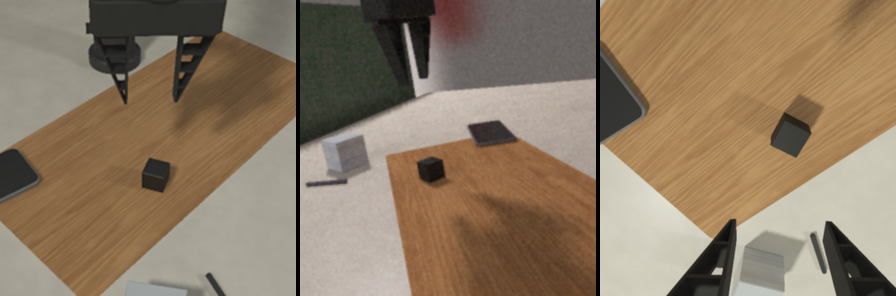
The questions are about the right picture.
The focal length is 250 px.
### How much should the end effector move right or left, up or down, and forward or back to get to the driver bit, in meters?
right by 0.060 m; down by 0.155 m; forward by 0.136 m

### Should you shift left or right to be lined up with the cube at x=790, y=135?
right

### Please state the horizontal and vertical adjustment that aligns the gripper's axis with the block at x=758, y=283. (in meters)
left by 0.018 m; down by 0.158 m

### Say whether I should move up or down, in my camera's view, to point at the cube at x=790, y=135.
up

